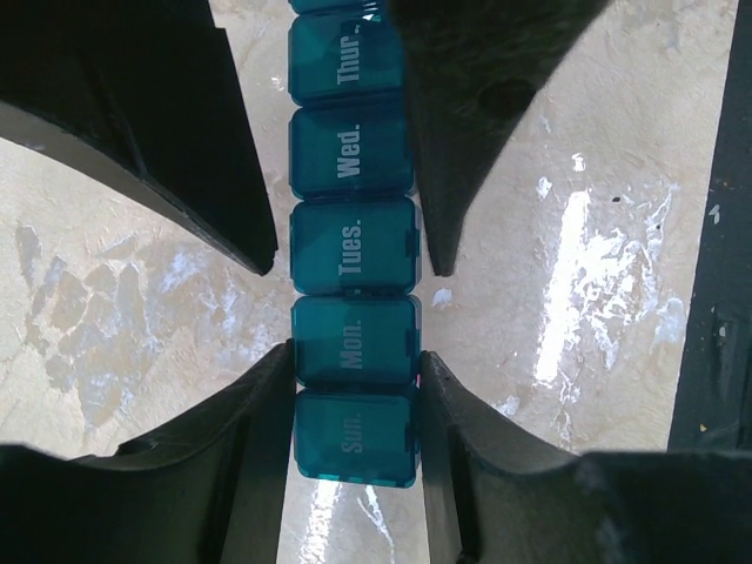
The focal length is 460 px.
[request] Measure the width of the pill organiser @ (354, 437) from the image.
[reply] 0.037 metres
